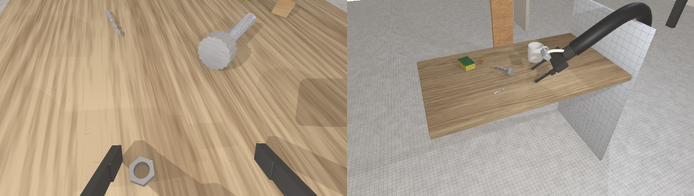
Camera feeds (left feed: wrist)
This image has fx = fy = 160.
Robot, how far up or down in your own frame do you need to shift to line up with the drill bit? Tell me briefly. -> Just 105 mm up.
Relative to the gripper's current aim, how far over and up or down is the cube at column 283, row 7? Answer in a sentence. -> That's 170 mm right and 136 mm up.
The gripper must shift which way to line up with the drill bit, left or right? Tell me briefly. -> Left, that's it.
Determine if the end effector, advanced 350 mm along its pointing direction, would still be short of the cube at column 283, row 7. -> no
How do I get my jaws over to the bolt? Need all three directions. Answer in a sentence. -> Move the gripper 38 mm right, 75 mm up and 66 mm forward.
